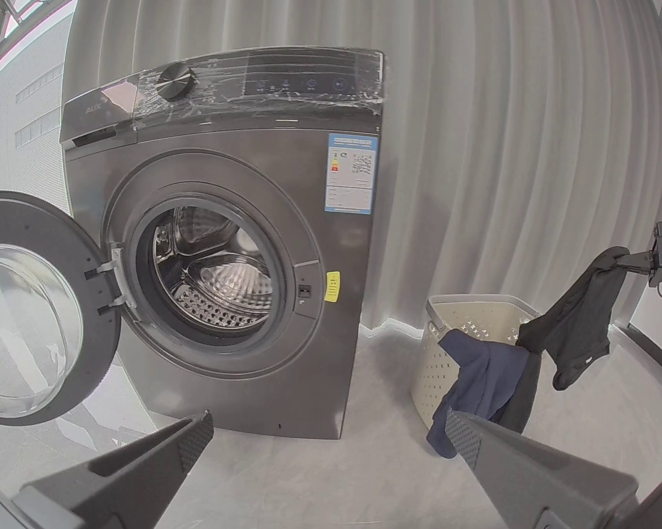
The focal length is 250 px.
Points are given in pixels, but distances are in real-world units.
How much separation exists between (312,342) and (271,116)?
37.2 centimetres

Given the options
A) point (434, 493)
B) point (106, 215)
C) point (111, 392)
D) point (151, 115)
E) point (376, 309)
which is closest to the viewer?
point (151, 115)

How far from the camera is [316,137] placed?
318mm

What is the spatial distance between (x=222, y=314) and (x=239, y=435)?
0.345 metres

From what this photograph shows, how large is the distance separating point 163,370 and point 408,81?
109.7 centimetres

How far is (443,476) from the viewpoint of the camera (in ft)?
1.541

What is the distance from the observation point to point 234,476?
1.468ft

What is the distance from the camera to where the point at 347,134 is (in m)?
0.317

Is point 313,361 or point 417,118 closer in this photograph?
point 313,361

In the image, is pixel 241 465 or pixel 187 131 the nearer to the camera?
pixel 187 131

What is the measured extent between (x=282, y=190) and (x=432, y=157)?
29.86 inches

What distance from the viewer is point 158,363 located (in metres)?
0.478

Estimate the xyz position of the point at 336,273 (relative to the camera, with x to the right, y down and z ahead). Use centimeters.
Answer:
(0.9, 1.3, 38.8)

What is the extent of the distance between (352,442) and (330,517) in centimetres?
21.5

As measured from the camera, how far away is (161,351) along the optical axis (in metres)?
0.469

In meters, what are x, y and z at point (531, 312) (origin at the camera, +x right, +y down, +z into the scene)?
(0.635, 0.136, 0.645)

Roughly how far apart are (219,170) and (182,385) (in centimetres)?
50.2

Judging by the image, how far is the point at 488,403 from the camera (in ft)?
1.414

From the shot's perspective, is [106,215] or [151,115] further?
[106,215]

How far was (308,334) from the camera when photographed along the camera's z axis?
439 millimetres

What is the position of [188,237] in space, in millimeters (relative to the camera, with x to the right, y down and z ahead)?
(-430, -88, 687)

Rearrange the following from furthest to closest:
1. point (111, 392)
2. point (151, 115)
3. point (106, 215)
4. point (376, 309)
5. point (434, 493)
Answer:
point (376, 309) > point (111, 392) > point (434, 493) > point (106, 215) > point (151, 115)

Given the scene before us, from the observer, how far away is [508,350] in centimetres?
44.9
